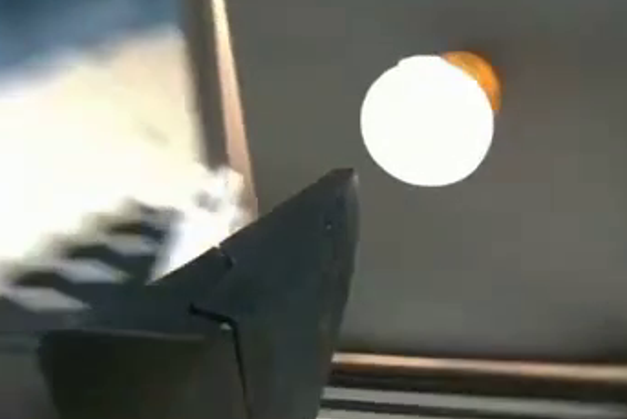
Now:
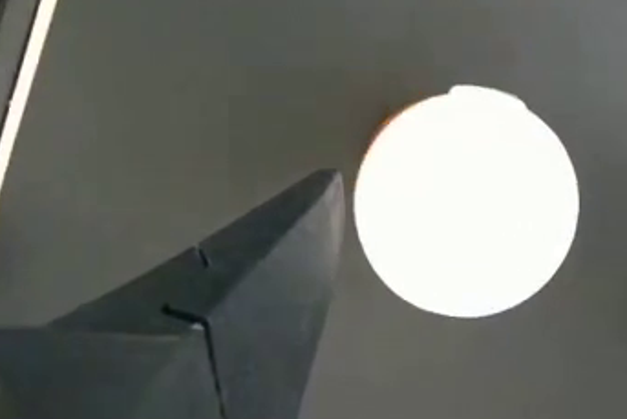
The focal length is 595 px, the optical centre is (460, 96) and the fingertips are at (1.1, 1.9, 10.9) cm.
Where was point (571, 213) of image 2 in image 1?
[484, 115]
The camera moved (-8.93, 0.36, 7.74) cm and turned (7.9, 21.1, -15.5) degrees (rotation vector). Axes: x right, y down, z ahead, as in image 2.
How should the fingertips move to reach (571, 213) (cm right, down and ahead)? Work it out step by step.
Match in image 1: (484, 115)
Lens distortion: small
Corrected for the turn = (484, 115) rotated by (-7.9, -21.1, 15.5) degrees = (240, 176)
Shift in x = 240 - 571 = -331 px
Pixels from centre = 240 - 460 = -220 px
Depth = (focal length · move right - pixels from centre · move ahead) / shift = (595 · (-8.93) - (-220) · 7.74) / (-331) = (-5313.35 - (-1702.8)) / (-331) = -3610.55 / (-331) = 10.9 cm
Right of the camera = (x - centre x) · depth / focal length = (571 - 460) · 10.9 / 595 = 2.0 cm
Down from the camera = (y - centre y) · depth / focal length = (213 - 96) · 10.9 / 595 = 2.1 cm
From the fingertips = (right, down, depth) - fingertips = (2.0, 2.1, 10.9) - (1.1, 1.9, 10.9) = (0.9, 0.2, 0.0) cm
Is that point where the fingertips would close? yes
